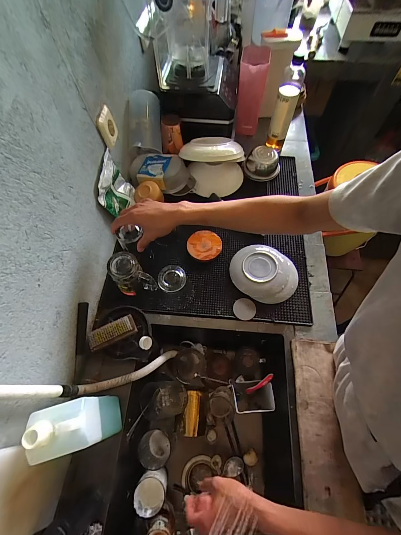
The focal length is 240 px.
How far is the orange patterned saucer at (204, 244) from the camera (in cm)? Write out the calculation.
Edges: (186, 245), (222, 245)
Actual span ≈ 10.4 cm
Span in pixels = 222 - 186 = 36 px
Depth = focal length · actual span / span in pixels = 240 · 10.4 / 36 = 69.3 cm
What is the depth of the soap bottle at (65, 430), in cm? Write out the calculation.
Edges: (21, 443), (120, 410)
Actual span ≈ 17.8 cm
Span in pixels = √((120 - 21)² + (443 - 410)²) = 104 px
Depth = focal length · actual span / span in pixels = 240 · 17.8 / 104 = 41.1 cm
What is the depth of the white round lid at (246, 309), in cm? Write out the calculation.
Edges: (232, 309), (256, 309)
Actual span ≈ 6.1 cm
Span in pixels = 256 - 232 = 24 px
Depth = focal length · actual span / span in pixels = 240 · 6.1 / 24 = 61.0 cm
